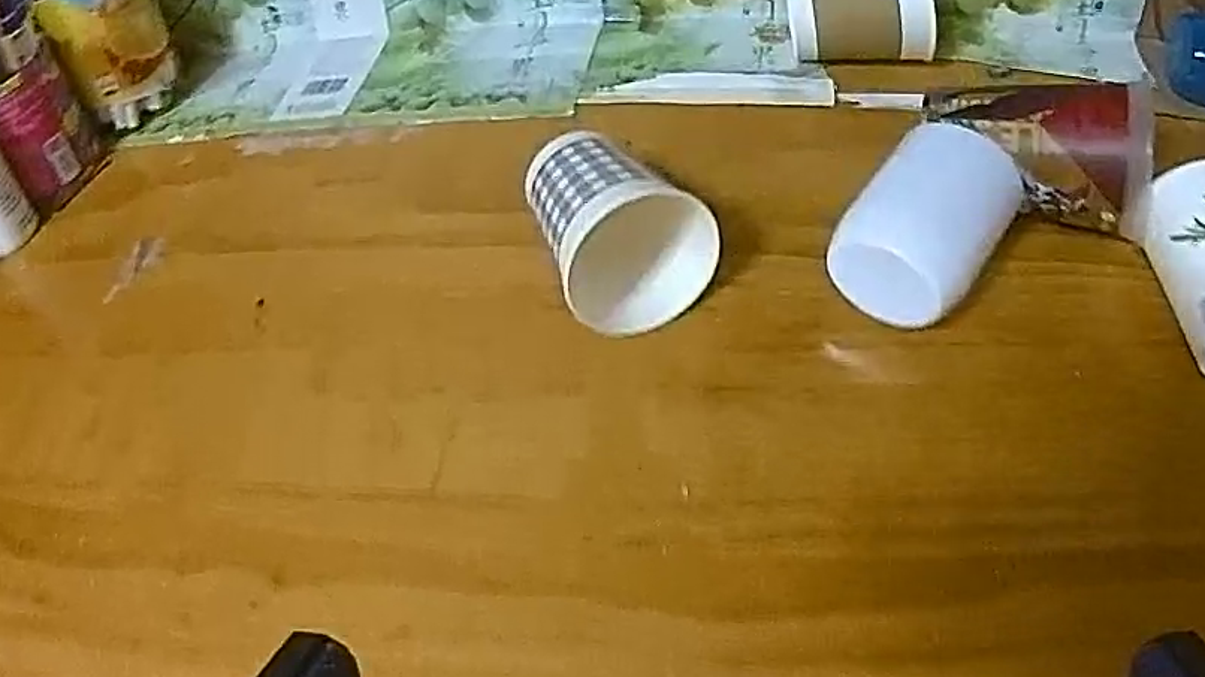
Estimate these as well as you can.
### With the gripper camera fixed, should the plain white cup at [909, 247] be shifted right or left to centre it horizontally?
left

### Is the plain white cup too wide relative to a 3.8cm gripper opening?
yes

